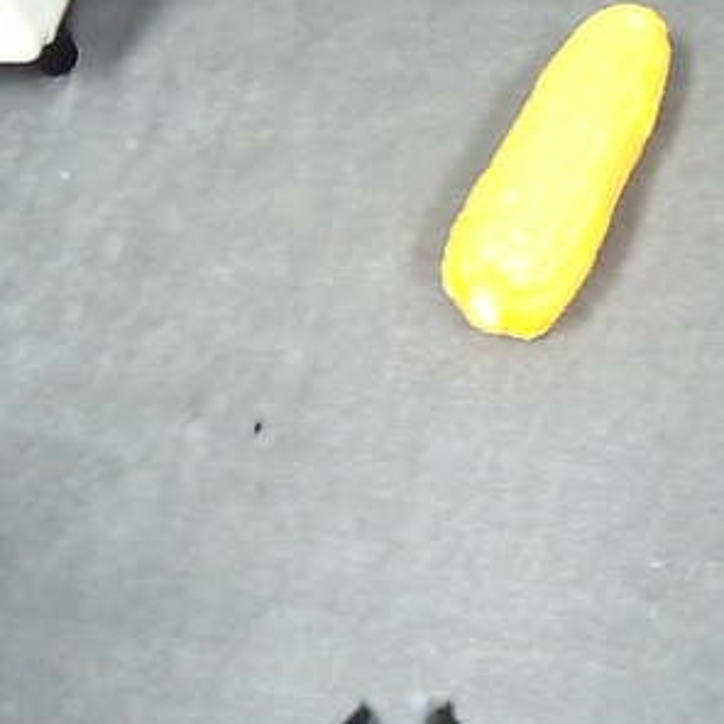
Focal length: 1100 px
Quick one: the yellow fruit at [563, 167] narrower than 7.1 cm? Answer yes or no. Yes
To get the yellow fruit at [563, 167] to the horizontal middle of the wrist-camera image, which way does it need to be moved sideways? left
